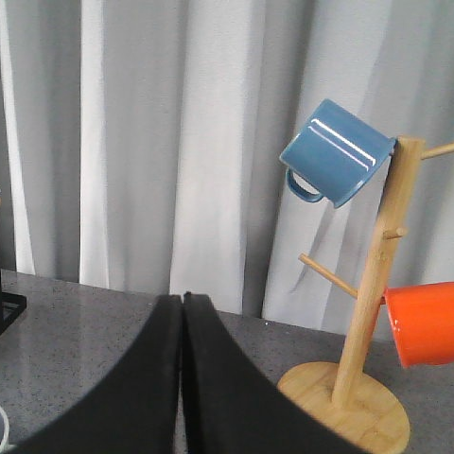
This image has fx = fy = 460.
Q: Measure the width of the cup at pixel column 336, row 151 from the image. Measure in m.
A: Around 0.066 m
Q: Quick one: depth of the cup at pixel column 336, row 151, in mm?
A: Around 372 mm
